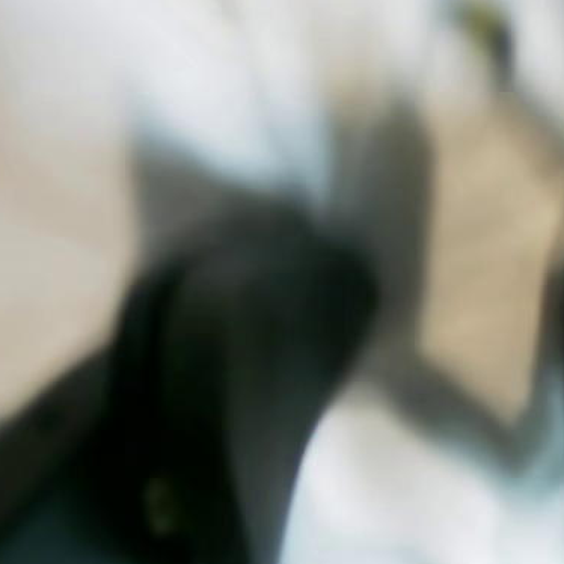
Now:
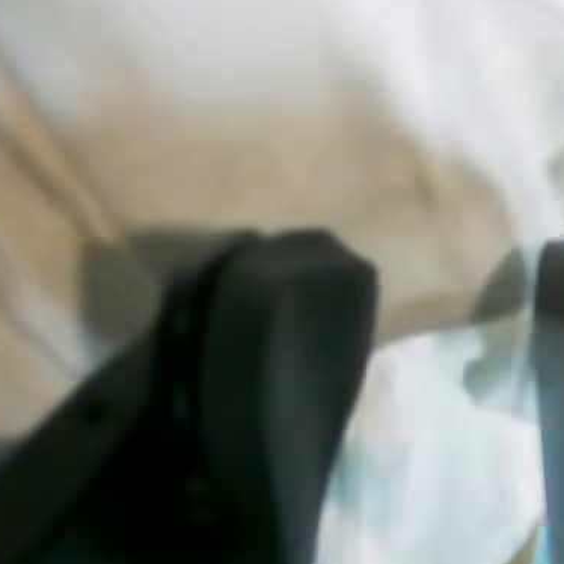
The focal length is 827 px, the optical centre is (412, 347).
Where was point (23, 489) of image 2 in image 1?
on the gripper
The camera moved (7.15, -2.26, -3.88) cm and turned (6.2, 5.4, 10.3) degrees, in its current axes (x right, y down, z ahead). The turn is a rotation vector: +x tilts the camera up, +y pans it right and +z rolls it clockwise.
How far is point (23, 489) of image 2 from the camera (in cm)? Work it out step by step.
Same point in image 1: it moves with the camera, so can't triangulate
Depth ~ 7.2 cm
